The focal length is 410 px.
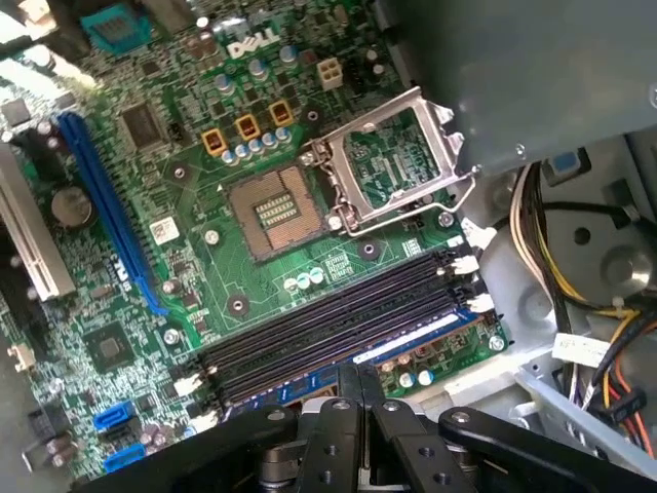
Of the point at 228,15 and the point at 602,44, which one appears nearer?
the point at 602,44

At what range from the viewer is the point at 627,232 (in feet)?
0.744

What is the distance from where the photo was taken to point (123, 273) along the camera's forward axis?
0.212 m

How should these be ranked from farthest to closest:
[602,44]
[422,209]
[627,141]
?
[627,141] > [422,209] > [602,44]

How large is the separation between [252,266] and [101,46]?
0.432ft

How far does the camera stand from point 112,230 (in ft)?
0.658

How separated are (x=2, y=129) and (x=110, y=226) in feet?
0.250

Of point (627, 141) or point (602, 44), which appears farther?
point (627, 141)

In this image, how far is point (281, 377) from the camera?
0.211 metres

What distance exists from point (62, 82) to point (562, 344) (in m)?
0.284

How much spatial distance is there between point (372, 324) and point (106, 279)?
0.464 feet

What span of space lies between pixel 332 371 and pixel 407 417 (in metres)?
0.091

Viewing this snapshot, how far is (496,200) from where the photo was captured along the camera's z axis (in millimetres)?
224

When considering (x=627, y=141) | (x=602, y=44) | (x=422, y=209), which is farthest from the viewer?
(x=627, y=141)

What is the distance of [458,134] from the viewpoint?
18.3 cm

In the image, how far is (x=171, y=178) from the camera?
0.210m

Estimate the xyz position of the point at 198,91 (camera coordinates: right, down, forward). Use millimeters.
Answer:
(-67, -82, 208)

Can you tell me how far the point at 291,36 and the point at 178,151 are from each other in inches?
3.27

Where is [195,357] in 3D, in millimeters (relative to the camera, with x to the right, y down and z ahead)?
(-67, 53, 201)

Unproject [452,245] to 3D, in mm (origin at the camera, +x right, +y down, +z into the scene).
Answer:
(65, -3, 214)

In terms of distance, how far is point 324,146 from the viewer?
206 millimetres

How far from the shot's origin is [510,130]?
0.485 ft
